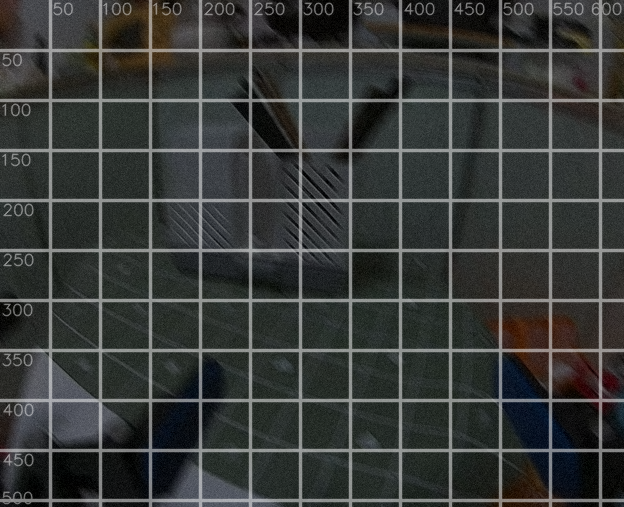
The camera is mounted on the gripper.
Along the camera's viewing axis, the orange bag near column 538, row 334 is 0.589 meters out.
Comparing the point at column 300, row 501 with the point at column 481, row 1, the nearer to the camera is the point at column 300, row 501.
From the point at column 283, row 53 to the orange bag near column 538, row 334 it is 0.866 meters.
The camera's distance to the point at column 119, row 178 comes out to 0.861 meters.
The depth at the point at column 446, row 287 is 0.420 meters.
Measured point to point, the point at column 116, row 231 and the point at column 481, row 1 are 1.224 meters apart.
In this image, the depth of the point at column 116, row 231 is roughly 0.895 meters.
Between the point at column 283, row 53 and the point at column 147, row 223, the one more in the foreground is the point at column 283, row 53.
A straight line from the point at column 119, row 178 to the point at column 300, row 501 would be 0.962 meters long.
